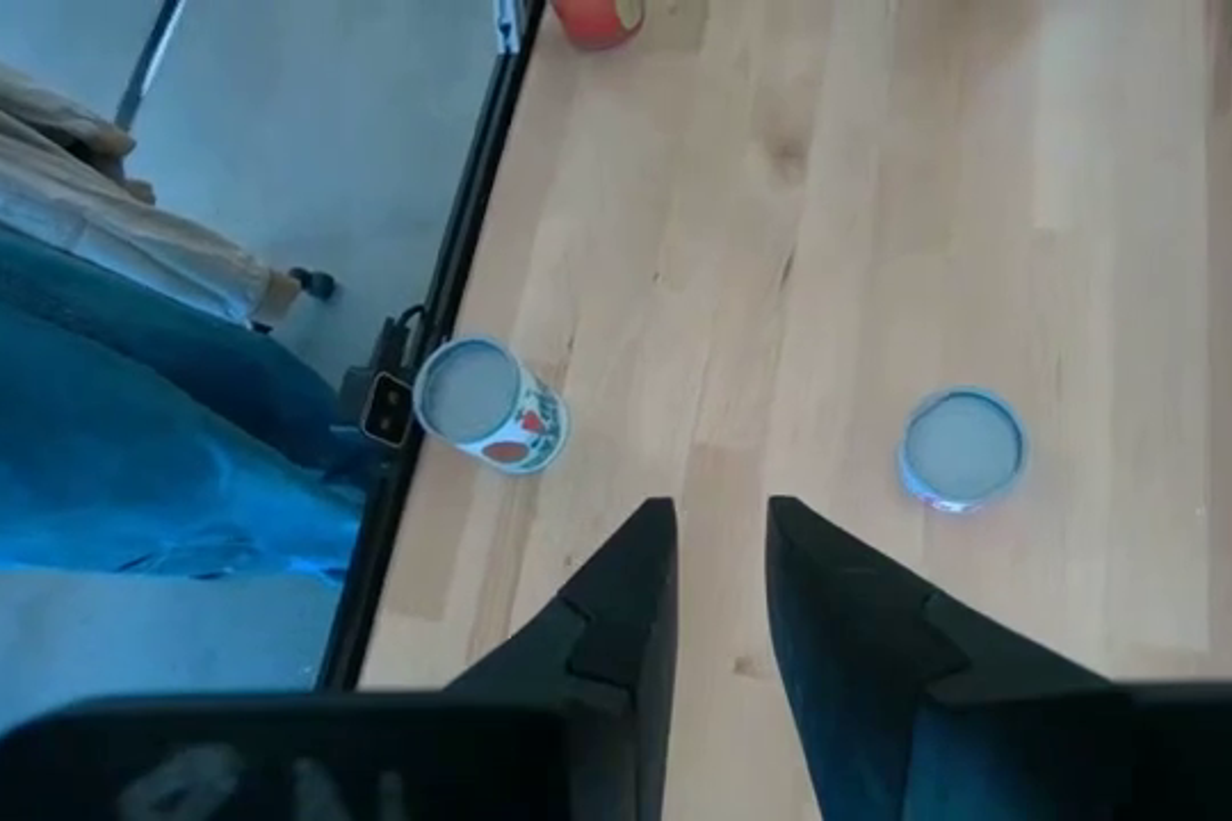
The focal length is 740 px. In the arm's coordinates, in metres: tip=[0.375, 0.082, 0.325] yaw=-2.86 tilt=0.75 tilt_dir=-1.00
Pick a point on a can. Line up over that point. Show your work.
Can: pixel (487, 407)
Spot straight below the gripper: (826, 641)
Gap right in the image: about -0.179 m
Gap up in the image: about 0.126 m
Image right, in the arm's axes = (cos(yaw), sin(yaw)) = (cos(-2.86), sin(-2.86)) = (-0.961, -0.278)
Image up, in the arm's axes = (-sin(yaw), cos(yaw)) = (0.278, -0.961)
Move = gap right * image right + gap up * image up = -0.179 * (-0.961, -0.278) + 0.126 * (0.278, -0.961) = (0.207, -0.071) m
New position = tip + move = (0.375, 0.082) + (0.207, -0.071) = (0.582, 0.011) m
Distance to move = sqrt(0.207^2 + (-0.071)^2) = 0.219 m
Lined up already (within 0.02 m)? 0.219 >= 0.02, so no
